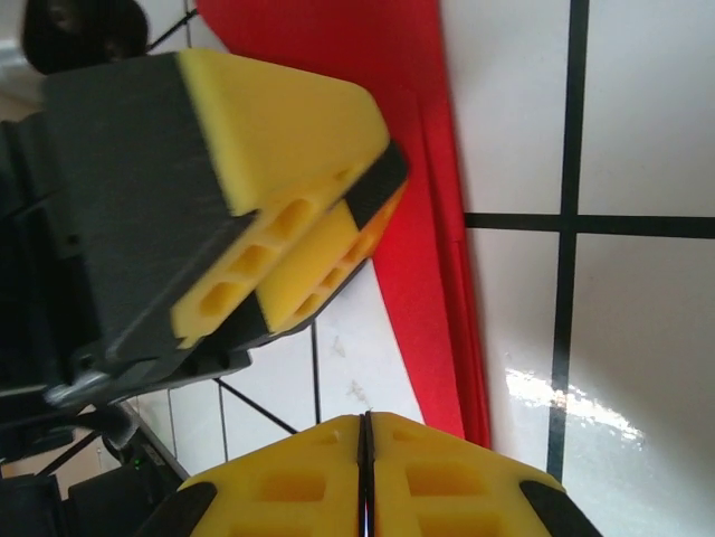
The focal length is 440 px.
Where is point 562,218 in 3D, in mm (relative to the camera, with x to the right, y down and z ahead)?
(47, -12, 100)

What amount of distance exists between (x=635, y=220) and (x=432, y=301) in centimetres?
5.6

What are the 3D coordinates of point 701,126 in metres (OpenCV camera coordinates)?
(0.062, -0.026, 0.079)

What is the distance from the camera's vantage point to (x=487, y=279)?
116 mm

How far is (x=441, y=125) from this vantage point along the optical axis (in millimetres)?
117

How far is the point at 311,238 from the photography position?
0.415ft

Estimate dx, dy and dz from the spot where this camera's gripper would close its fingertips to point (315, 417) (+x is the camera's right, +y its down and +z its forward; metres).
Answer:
(-0.020, 0.028, 0.097)

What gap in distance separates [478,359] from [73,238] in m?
0.102

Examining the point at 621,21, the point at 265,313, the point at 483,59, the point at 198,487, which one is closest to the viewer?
the point at 198,487

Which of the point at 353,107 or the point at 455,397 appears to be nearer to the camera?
the point at 353,107

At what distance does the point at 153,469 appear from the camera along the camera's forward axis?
1.231ft

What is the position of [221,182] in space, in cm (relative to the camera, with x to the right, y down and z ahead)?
(-2.3, -1.6, 7.6)

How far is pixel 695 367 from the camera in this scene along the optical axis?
85 millimetres

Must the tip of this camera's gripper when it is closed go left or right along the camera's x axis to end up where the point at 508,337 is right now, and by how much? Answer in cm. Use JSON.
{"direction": "right", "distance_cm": 3.7}

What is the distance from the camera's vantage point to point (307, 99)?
0.087 meters

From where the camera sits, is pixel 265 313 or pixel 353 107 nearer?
pixel 353 107

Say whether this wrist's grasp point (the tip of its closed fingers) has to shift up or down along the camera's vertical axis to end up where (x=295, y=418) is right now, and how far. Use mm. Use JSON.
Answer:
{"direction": "down", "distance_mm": 32}

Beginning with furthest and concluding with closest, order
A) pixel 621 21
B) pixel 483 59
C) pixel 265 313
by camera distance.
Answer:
pixel 265 313 > pixel 483 59 > pixel 621 21

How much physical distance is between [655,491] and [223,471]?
8.9 centimetres

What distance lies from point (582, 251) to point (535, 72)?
4.2 cm

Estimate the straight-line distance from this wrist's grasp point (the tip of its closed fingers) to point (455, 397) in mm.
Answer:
43

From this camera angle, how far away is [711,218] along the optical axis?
0.080 m

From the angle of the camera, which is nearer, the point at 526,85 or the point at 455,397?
the point at 526,85

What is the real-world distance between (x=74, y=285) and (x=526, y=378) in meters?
0.109

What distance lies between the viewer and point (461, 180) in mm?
118

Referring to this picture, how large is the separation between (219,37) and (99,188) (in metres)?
0.147

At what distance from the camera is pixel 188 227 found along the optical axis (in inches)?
3.03
